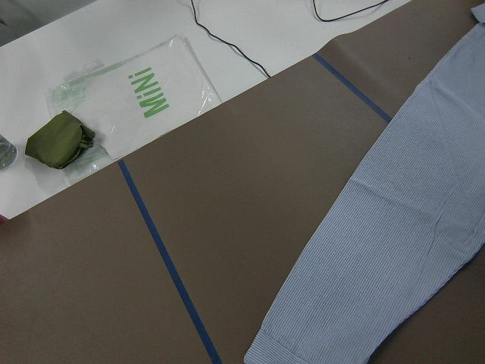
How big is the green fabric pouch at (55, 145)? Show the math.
Actual size ≈ 11.2 cm
Opposite edges: (38, 160), (82, 124)
Size in pixels = √((82 − 38)² + (160 − 124)²) = 57 px
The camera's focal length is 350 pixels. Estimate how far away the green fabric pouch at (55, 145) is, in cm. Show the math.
Depth = focal length × actual size ÷ size in pixels = 350 × 11.2 ÷ 57 = 68.8 cm
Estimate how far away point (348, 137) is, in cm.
55.3
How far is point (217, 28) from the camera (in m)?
0.902
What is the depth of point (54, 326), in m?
0.472
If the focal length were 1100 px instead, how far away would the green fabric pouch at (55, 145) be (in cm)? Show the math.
Depth = focal length × actual size ÷ size in pixels = 1100 × 11.2 ÷ 57 = 216.1 cm
